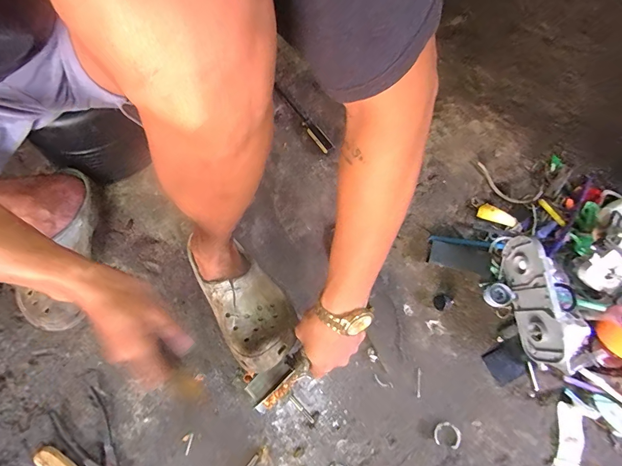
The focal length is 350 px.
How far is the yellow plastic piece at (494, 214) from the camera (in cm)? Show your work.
Edge pixels: (477, 209), (518, 222)
Real size: about 7.5 cm
Size in pixels = sqrt((518 - 477)^2 + (222 - 209)^2) = 43 px
Distance = focal length * real size / size in pixels = 350 * 7.5 / 43 = 61.0 cm
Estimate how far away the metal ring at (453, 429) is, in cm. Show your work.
Edge pixels: (432, 435), (461, 435)
Real size: about 4.4 cm
Size in pixels = 461 - 432 = 29 px
Distance = focal length * real size / size in pixels = 350 * 4.4 / 29 = 53.1 cm
